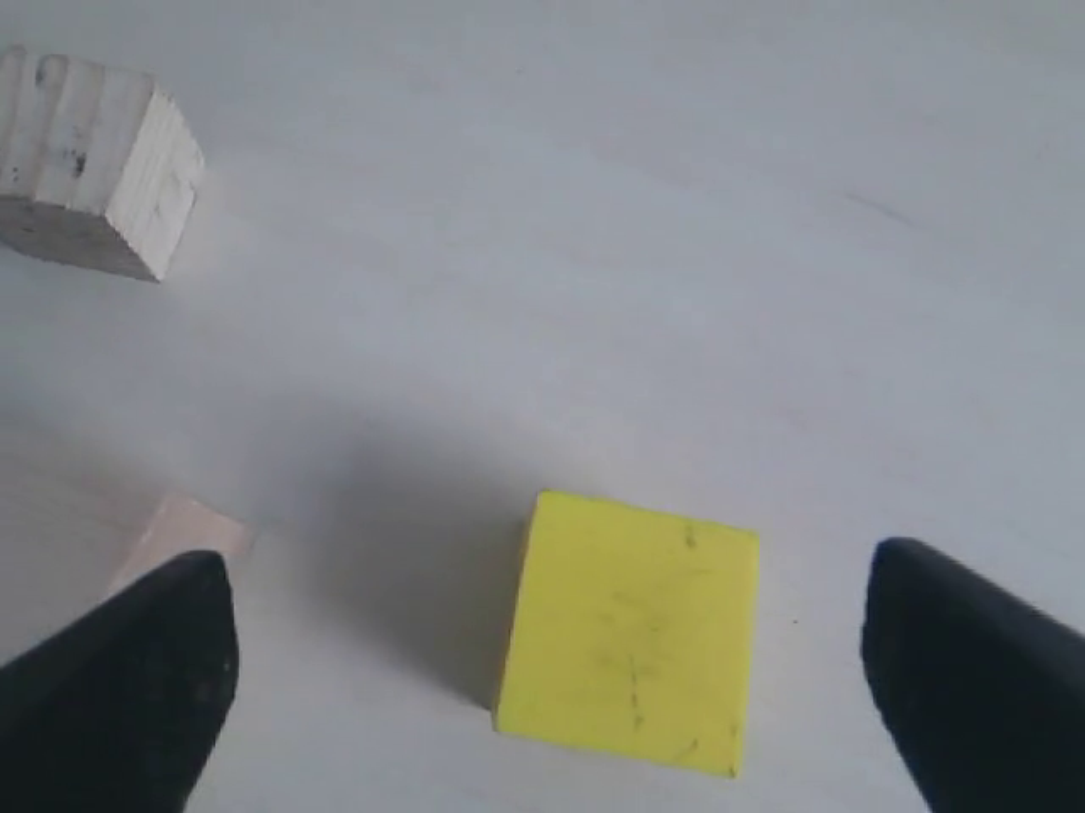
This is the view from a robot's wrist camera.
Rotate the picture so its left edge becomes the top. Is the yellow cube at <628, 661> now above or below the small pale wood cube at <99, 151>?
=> below
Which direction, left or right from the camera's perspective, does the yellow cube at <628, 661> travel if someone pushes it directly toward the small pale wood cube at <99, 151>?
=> left
